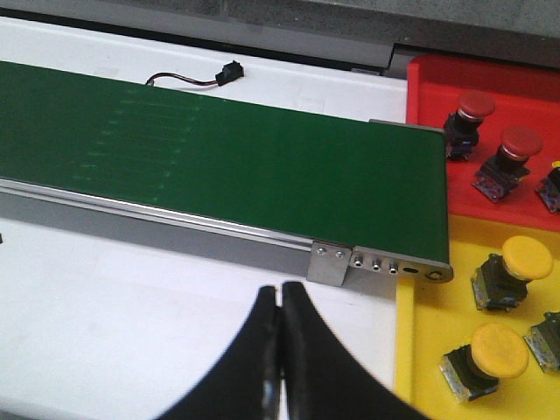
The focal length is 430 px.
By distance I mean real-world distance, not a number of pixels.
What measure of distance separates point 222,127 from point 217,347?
0.207 m

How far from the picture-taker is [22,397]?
342mm

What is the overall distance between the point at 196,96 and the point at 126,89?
7.4 centimetres

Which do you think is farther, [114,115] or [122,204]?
[114,115]

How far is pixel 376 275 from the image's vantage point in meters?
0.415

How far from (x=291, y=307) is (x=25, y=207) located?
1.453 feet

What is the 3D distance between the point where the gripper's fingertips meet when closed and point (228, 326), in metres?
0.280

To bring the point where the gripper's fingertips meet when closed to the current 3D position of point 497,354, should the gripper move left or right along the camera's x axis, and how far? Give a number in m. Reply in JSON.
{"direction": "right", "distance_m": 0.146}

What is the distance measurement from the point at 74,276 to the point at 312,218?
0.230 m

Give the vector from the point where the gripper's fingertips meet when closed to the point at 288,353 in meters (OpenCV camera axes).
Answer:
(-0.001, -0.001, -0.029)

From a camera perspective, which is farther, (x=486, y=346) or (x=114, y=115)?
(x=114, y=115)

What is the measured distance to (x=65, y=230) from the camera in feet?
1.431

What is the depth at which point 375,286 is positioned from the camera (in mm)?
408

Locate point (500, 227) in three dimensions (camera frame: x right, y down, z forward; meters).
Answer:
(0.215, 0.026, 0.417)

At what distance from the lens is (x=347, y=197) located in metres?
0.381

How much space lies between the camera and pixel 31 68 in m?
0.472

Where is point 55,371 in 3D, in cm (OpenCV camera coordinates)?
(-18.1, 14.0, 35.4)

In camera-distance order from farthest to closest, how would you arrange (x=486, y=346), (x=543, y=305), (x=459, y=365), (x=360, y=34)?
(x=360, y=34), (x=543, y=305), (x=459, y=365), (x=486, y=346)

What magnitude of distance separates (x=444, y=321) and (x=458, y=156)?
199 millimetres

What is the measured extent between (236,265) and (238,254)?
0.041 feet

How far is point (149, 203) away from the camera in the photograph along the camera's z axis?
37.1 cm

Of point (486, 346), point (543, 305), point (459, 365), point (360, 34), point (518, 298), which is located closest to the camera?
point (486, 346)

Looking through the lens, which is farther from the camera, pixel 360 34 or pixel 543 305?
pixel 360 34

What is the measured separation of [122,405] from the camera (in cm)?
34.1

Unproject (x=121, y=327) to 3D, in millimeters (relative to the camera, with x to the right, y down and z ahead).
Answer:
(-136, 111, 378)

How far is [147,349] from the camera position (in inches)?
14.45

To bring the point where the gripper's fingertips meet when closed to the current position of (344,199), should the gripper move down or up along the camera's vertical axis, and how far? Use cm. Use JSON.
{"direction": "up", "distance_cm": 3.3}
